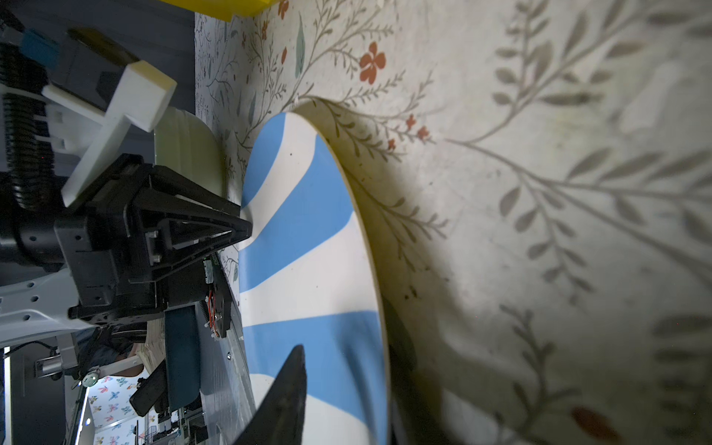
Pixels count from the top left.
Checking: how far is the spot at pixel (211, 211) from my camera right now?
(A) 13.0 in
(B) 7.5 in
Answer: B
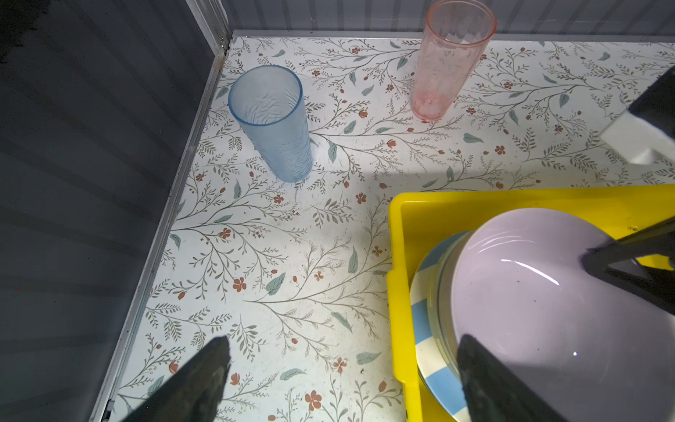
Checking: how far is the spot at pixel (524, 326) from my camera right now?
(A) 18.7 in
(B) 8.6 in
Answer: B
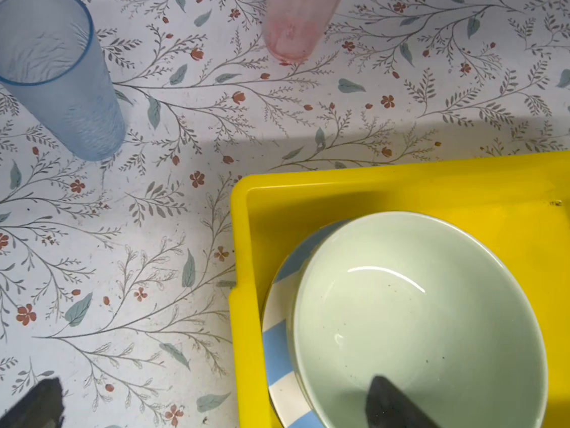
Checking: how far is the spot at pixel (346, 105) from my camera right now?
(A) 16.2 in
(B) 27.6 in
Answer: A
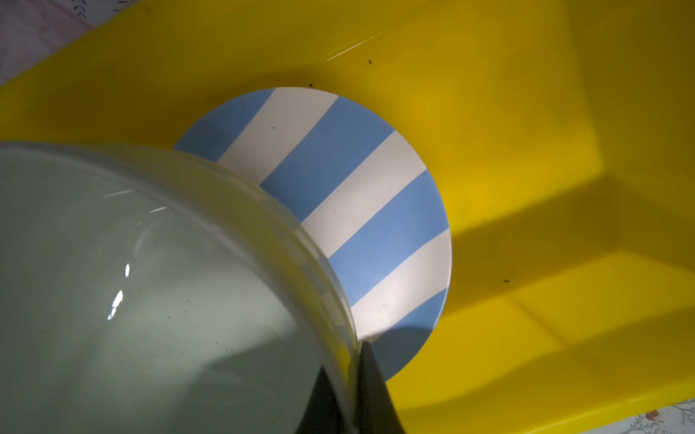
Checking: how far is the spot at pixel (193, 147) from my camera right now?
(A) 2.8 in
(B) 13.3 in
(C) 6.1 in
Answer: C
